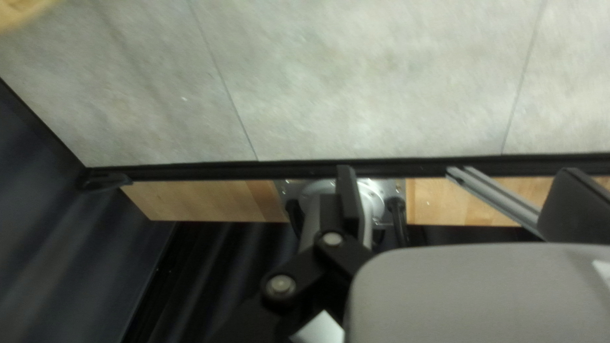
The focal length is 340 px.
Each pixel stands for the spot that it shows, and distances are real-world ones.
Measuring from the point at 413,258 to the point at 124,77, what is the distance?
42.6 centimetres

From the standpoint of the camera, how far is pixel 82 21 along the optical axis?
0.361m

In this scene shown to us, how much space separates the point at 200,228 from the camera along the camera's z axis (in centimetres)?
88.2

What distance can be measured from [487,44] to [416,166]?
0.510ft

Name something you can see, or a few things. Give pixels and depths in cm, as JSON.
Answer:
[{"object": "black rail", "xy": [254, 172], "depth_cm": 47.4}]

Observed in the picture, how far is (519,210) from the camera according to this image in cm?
34.5

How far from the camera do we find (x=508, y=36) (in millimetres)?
301

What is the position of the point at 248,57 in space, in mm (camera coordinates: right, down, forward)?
(-57, -124, 361)

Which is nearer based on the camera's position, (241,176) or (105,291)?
(241,176)

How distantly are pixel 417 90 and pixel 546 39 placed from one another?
0.114 meters

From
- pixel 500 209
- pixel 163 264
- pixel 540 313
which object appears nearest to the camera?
pixel 540 313

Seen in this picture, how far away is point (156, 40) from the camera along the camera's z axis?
0.364m

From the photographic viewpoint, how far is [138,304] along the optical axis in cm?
78.4

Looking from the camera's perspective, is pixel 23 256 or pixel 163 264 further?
pixel 163 264

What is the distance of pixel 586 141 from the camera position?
366 millimetres

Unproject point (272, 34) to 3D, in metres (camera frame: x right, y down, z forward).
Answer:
(-0.030, -0.138, 0.337)

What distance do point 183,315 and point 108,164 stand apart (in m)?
0.385

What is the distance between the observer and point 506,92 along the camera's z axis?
1.119 ft
